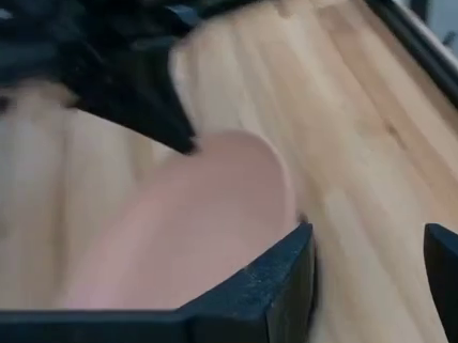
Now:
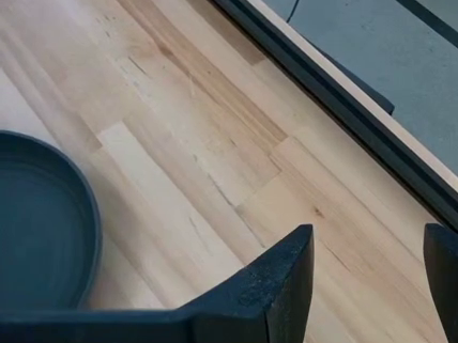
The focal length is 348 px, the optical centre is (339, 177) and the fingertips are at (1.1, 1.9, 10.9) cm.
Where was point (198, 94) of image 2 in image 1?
[411, 170]
